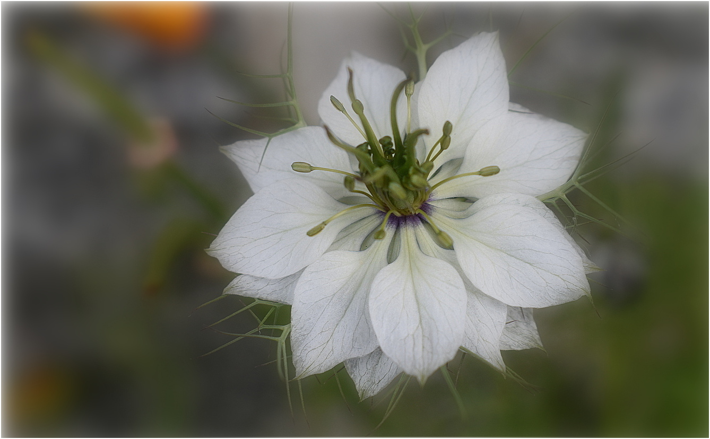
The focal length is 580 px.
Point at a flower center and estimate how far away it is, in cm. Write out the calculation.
Pixel: (390, 163)
Opposite edges: (332, 96), (451, 244)
Span in pixels = √((451 - 332)² + (244 - 96)²) = 190 px
True span ≈ 2.2 cm
Depth = focal length × true span / span in pixels = 580 × 2.2 / 190 = 6.7 cm
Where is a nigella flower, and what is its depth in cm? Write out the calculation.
Pixel: (407, 220)
Opposite edges: (226, 291), (583, 135)
Span in pixels = √((583 - 226)² + (291 - 135)²) = 390 px
True span ≈ 4.6 cm
Depth = focal length × true span / span in pixels = 580 × 4.6 / 390 = 6.8 cm
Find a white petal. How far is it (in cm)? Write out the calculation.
Pixel: (281, 229)
Opposite edges: (214, 256), (371, 208)
Span in pixels = √((371 - 214)² + (256 - 208)²) = 164 px
True span ≈ 2.0 cm
Depth = focal length × true span / span in pixels = 580 × 2.0 / 164 = 7.1 cm
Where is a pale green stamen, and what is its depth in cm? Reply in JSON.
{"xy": [479, 172], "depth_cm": 6.5}
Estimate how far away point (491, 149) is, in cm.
6.9
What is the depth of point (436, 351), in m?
0.061
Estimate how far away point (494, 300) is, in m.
0.067
